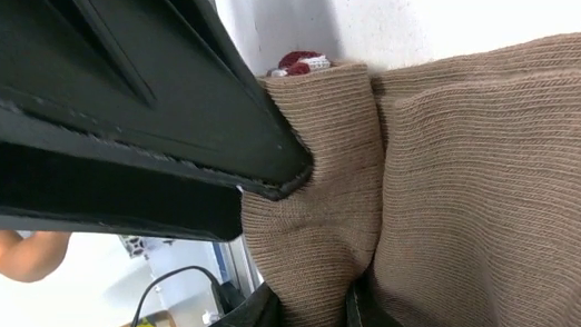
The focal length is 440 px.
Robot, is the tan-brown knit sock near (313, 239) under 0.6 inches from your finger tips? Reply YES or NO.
NO

